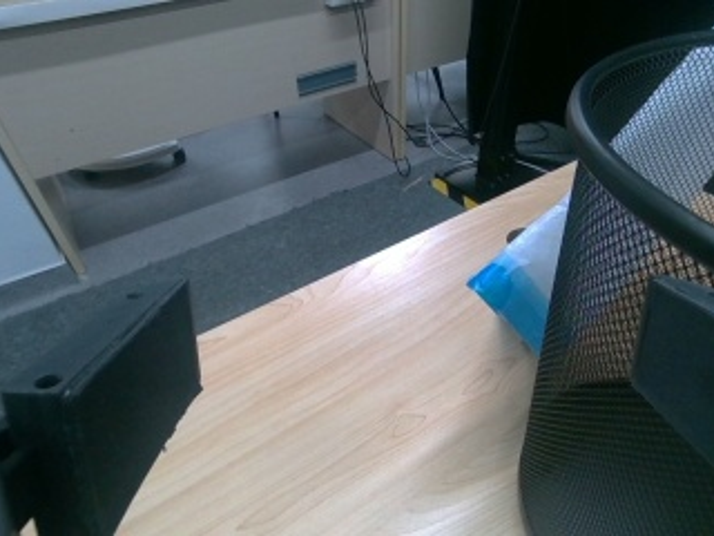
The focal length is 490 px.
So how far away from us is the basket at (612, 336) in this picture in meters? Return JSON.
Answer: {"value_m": 0.17}
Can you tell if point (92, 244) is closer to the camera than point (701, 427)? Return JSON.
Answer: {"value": false}
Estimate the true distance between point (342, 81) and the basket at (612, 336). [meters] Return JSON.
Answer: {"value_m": 1.53}
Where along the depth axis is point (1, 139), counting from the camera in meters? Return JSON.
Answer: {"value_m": 1.15}
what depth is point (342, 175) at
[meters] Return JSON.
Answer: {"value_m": 1.80}
